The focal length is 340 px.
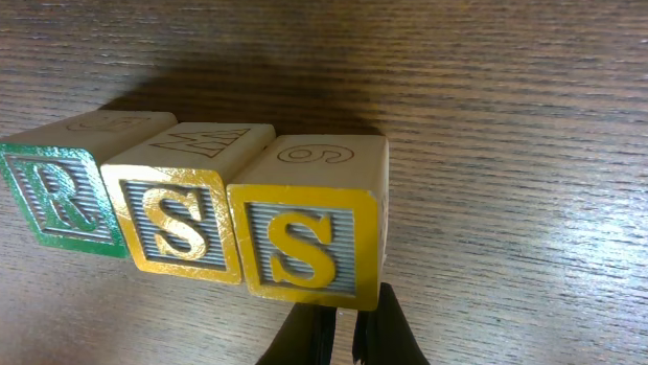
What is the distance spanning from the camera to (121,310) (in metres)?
0.150

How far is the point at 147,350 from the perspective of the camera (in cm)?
16.0

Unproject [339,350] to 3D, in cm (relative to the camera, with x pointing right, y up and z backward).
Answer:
(0.6, -6.4, -12.9)

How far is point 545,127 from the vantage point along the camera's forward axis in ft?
0.255

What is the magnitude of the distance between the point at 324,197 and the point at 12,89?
11.6 centimetres

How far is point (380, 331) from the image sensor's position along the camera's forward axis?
0.223ft

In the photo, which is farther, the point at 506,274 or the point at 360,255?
the point at 506,274

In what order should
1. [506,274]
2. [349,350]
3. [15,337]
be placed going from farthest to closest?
[15,337]
[349,350]
[506,274]

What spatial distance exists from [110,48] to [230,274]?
7.2 cm

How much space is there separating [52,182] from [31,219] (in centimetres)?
1.7

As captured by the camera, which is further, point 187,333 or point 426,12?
point 187,333

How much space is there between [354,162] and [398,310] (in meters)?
0.034

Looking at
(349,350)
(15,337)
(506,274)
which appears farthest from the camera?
(15,337)

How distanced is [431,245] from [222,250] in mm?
59

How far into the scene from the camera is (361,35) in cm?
7.8

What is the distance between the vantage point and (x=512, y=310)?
102mm

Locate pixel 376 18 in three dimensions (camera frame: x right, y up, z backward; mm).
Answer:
(12, 37, -76)

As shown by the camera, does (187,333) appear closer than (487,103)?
No

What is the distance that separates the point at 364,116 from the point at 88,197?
6.9cm

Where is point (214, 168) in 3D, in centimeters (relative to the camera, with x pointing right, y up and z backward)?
(-2.2, 0.3, -6.8)

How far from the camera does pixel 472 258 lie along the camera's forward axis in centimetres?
9.7

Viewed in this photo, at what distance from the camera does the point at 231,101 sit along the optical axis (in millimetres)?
93

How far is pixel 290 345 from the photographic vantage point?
64 mm
